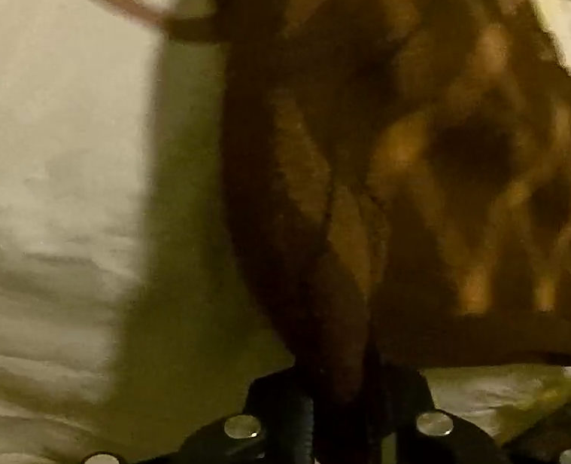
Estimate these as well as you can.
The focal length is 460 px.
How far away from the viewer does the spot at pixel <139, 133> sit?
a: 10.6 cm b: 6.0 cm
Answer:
a
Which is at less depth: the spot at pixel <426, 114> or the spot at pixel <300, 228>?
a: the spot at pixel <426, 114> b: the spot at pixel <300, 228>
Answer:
b
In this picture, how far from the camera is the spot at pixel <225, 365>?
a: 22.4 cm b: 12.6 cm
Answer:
b
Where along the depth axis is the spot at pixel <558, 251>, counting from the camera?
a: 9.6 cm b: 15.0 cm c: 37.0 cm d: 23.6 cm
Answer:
d
